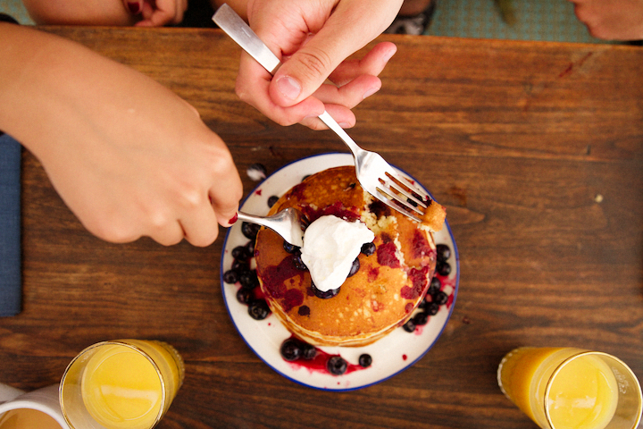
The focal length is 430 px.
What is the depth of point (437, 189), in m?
0.425
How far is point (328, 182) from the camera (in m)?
0.354
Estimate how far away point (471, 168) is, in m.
0.425
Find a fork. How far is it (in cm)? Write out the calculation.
Position in the image: (281, 223)
Endpoints: (237, 213), (304, 229)
Size in the image = √((304 - 237)² + (229 - 213)²) = 69 px
True size ≈ 5.3 cm
Distance from the camera = focal length · true size / size in the image = 430 · 5.3 / 69 = 33.0 cm
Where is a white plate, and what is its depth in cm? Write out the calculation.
Position in the image: (276, 332)
Endpoints: (242, 206), (396, 372)
Size in the image = √((396 - 242)² + (372 - 206)²) = 226 px
True size ≈ 20.8 cm
Distance from the camera = focal length · true size / size in the image = 430 · 20.8 / 226 = 39.6 cm
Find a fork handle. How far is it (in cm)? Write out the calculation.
Position in the image: (268, 61)
Endpoints: (218, 9), (359, 155)
Size in the image = √((359 - 218)² + (155 - 9)²) = 203 px
True size ≈ 14.1 cm
Distance from the camera = focal length · true size / size in the image = 430 · 14.1 / 203 = 29.9 cm
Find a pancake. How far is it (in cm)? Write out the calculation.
Position in the image: (362, 290)
Endpoints: (262, 290), (433, 241)
Size in the image = √((433 - 262)² + (290 - 241)²) = 178 px
True size ≈ 14.1 cm
Distance from the camera = focal length · true size / size in the image = 430 · 14.1 / 178 = 34.1 cm
